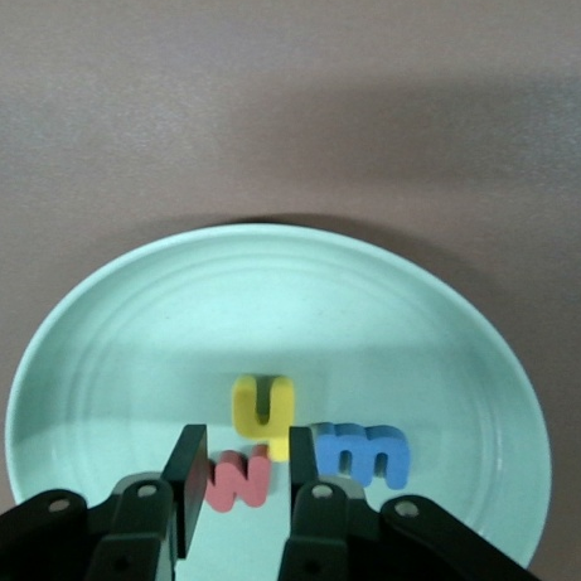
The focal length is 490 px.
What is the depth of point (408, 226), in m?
0.175
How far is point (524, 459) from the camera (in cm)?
17.2
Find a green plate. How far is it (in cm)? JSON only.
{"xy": [139, 357], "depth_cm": 19.0}
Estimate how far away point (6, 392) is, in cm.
21.0
